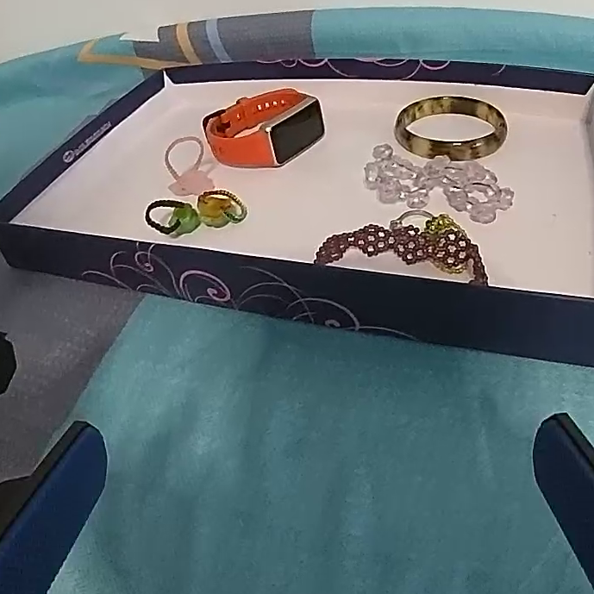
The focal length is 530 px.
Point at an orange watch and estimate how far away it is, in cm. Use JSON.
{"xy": [266, 132], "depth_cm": 26.0}
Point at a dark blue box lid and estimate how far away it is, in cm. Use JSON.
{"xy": [314, 309], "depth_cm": 18.6}
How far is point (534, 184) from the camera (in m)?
0.236
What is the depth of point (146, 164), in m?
0.306
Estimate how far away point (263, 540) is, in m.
0.135
